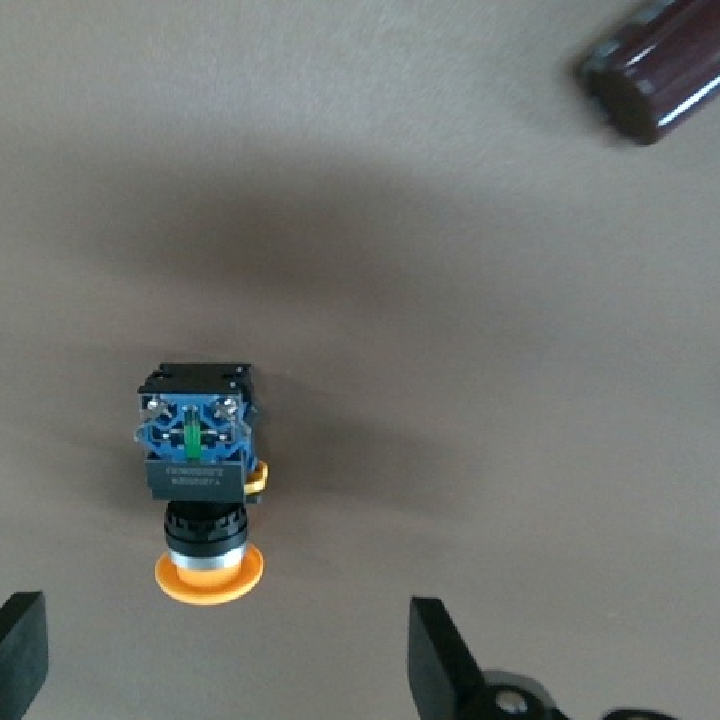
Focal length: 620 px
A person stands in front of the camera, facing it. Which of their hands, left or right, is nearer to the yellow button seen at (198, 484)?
right
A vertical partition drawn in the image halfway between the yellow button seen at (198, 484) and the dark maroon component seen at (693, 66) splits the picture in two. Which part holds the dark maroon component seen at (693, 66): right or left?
right
